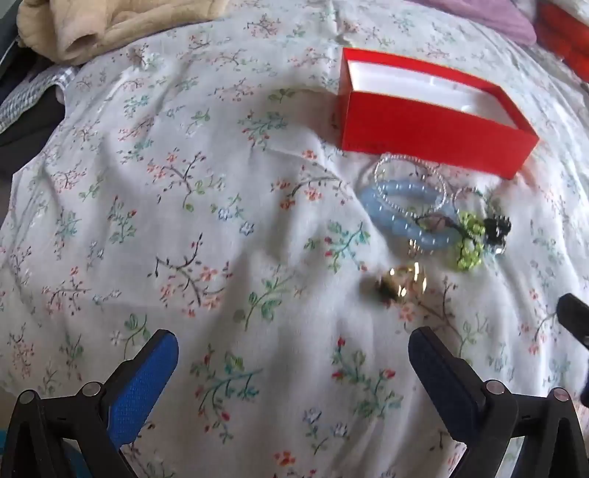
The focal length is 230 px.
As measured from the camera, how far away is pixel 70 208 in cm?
21.0

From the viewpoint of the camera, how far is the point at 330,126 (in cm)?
23.0

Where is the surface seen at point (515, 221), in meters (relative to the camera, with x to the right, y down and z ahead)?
(0.206, -0.023, 0.180)

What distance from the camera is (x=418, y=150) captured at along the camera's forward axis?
0.21m

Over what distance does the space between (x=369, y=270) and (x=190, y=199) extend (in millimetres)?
148

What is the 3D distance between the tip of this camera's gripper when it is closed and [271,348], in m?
0.03

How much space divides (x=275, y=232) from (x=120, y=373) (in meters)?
0.14

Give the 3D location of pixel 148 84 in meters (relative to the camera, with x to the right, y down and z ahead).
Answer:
(-0.232, -0.258, 0.312)

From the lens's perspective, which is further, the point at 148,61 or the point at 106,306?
the point at 148,61

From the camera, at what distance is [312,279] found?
0.17 m

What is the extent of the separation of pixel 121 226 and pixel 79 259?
0.06m

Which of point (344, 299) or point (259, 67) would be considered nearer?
point (344, 299)

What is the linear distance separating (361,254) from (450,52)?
0.43 metres

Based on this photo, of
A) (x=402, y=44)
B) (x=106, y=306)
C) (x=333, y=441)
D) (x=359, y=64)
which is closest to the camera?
(x=333, y=441)

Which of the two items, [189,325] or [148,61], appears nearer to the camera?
[189,325]

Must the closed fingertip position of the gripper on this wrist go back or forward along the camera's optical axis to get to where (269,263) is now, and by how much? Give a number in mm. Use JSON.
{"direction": "forward", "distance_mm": 42}

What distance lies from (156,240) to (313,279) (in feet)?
0.41

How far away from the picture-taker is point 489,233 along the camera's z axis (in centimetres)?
17.3

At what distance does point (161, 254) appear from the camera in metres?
0.18

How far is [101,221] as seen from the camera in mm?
200

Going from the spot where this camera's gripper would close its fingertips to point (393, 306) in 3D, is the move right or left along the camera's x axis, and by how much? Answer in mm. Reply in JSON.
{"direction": "right", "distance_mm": 64}

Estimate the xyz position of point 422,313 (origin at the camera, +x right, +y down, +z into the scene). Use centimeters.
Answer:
(8.4, 4.4, 15.5)

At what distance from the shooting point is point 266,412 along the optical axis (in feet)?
0.42

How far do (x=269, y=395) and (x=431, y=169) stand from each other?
22.1 cm

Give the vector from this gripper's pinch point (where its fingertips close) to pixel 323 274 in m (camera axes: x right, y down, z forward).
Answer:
(0.019, -0.017, 0.036)

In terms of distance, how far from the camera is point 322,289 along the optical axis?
16.2cm

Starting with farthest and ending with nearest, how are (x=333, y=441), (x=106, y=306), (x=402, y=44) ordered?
(x=402, y=44), (x=106, y=306), (x=333, y=441)
